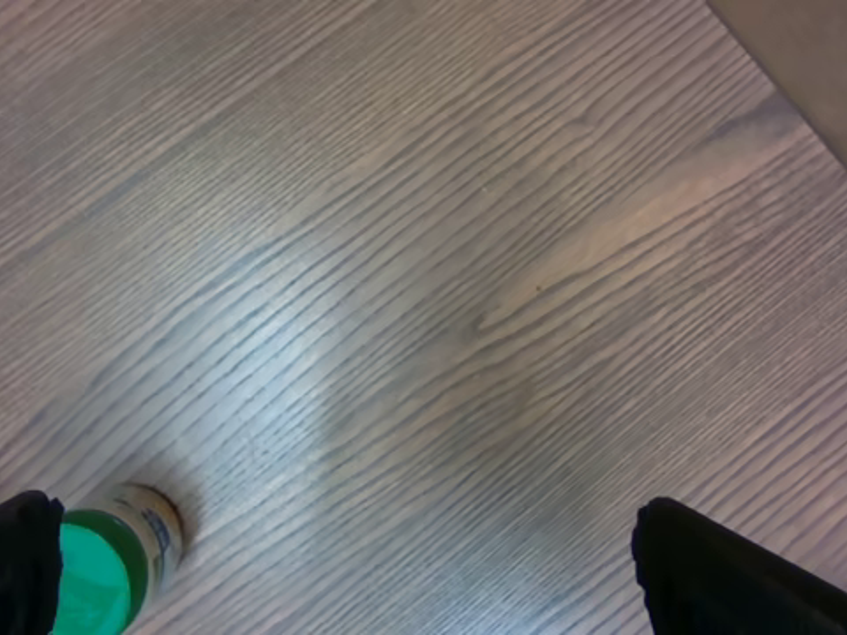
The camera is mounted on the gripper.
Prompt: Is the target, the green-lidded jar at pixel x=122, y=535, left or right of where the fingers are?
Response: left

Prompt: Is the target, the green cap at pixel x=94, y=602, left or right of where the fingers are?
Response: left

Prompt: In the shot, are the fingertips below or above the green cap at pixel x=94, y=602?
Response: above

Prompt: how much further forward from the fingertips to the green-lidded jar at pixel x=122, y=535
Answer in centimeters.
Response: 13.3

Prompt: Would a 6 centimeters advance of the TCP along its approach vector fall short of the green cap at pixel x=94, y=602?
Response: yep

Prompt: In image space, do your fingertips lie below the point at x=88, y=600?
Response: nope

